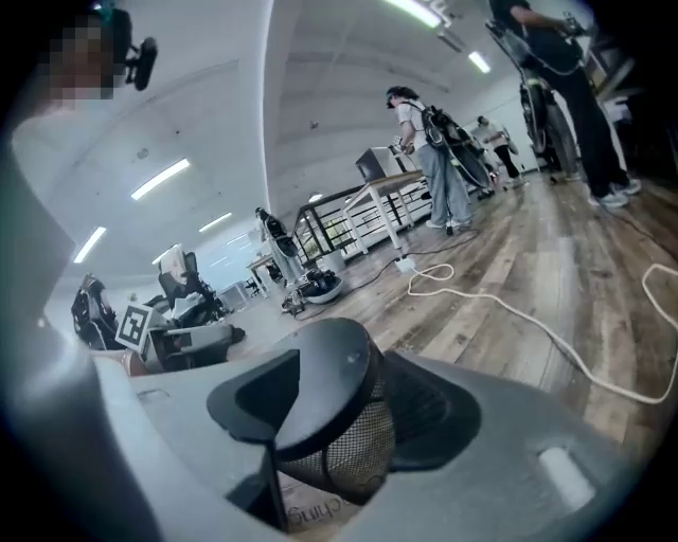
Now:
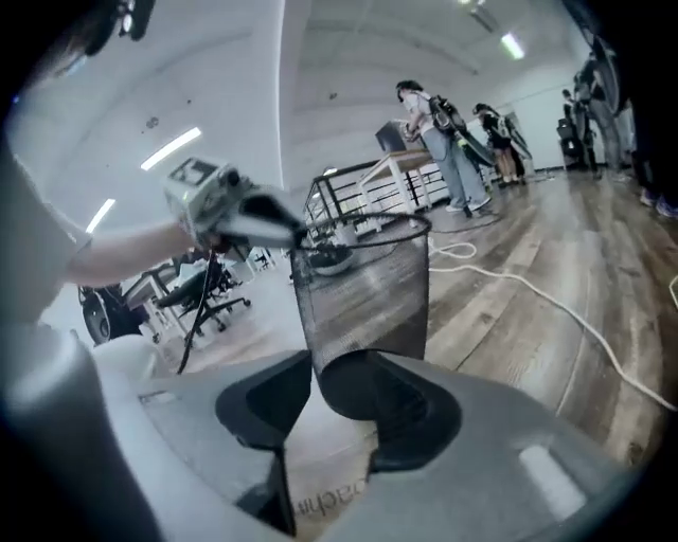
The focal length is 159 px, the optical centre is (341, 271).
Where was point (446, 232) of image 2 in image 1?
[427, 253]
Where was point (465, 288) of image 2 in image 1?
[443, 311]
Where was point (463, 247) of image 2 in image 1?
[442, 268]
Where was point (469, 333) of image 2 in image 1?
[446, 355]
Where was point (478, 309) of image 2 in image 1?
[454, 331]
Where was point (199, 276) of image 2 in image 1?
[194, 310]
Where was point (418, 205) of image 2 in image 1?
[401, 225]
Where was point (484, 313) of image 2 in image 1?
[459, 334]
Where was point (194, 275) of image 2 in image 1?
[189, 309]
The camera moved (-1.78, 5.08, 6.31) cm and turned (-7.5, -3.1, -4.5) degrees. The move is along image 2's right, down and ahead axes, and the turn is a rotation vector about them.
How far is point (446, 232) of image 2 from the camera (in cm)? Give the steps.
Match in image 1: (427, 253)
Lens distortion: too large to triangulate
Depth by eye ~ 98.9 cm
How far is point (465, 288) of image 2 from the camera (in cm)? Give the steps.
Match in image 1: (443, 311)
Lens distortion: too large to triangulate
Depth by eye ~ 43.0 cm
